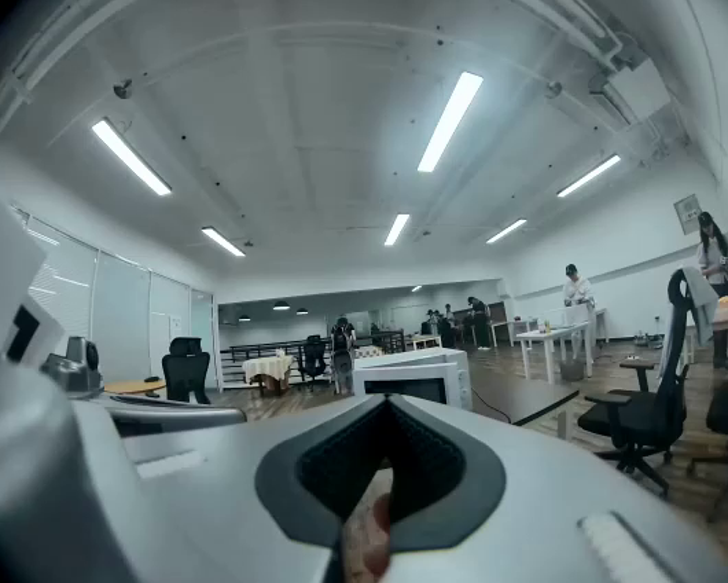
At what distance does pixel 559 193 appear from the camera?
94.18 inches

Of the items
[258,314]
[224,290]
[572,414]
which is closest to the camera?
[572,414]

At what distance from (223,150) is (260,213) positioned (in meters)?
1.703

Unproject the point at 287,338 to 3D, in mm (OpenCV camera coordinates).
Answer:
(-2299, 1400, 6044)

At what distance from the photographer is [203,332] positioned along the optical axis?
4655mm

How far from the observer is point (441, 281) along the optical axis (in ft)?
17.797

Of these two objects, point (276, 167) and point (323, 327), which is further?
point (323, 327)

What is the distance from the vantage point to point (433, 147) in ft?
6.012

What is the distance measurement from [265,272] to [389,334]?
12.090ft

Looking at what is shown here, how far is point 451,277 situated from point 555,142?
13.105 ft

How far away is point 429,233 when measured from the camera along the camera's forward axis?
13.046 ft

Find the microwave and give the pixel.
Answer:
(418, 378)

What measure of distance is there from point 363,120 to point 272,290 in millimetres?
4222

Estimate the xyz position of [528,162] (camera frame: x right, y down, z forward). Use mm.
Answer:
(2705, -2236, 2555)

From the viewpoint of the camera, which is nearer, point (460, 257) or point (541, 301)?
point (541, 301)

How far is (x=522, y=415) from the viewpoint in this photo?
54.8cm

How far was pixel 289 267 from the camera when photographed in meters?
5.211

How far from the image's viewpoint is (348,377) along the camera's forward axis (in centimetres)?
339.6
